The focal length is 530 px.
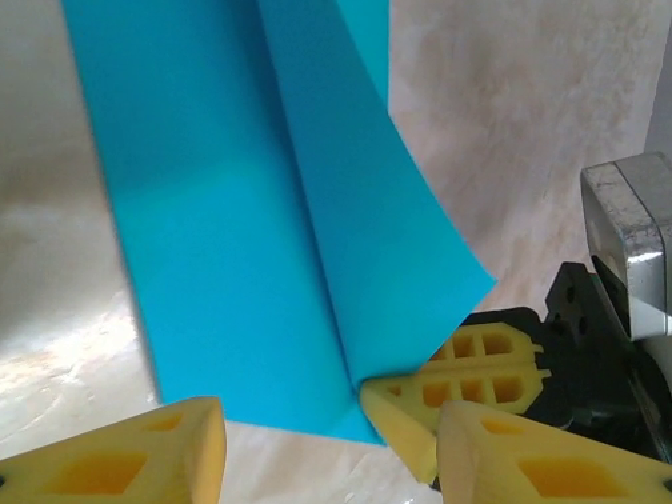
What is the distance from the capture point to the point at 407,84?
18.2 cm

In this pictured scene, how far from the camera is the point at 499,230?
11.24 inches

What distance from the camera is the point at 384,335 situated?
0.535ft

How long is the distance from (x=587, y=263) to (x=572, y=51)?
0.226 metres

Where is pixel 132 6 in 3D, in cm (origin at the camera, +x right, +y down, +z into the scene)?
(-4.0, -4.8, 10.0)

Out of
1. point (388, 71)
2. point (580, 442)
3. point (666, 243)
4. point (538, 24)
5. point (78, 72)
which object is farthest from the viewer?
point (538, 24)

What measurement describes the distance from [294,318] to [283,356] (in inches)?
0.50

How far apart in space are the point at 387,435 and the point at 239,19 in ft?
0.473

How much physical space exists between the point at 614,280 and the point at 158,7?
0.144 m

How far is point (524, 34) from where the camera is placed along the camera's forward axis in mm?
250

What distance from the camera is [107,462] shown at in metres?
0.072

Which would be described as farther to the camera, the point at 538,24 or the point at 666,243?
the point at 538,24

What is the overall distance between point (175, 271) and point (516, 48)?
0.663 feet

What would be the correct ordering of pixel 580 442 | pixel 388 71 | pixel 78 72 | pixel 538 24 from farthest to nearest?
1. pixel 538 24
2. pixel 388 71
3. pixel 78 72
4. pixel 580 442

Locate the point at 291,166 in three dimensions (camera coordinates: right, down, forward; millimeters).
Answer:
(-12, -24, 145)

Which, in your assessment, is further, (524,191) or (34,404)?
(524,191)

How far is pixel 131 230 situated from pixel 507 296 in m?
0.260

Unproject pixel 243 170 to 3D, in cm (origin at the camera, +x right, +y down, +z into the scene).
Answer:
(-2.3, -2.1, 13.2)

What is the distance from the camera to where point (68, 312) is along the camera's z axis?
4.19 inches

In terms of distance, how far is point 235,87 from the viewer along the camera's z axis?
0.124 m

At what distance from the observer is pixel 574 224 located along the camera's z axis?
40.9cm

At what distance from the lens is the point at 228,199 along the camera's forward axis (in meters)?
0.131

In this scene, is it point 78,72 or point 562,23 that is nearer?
point 78,72
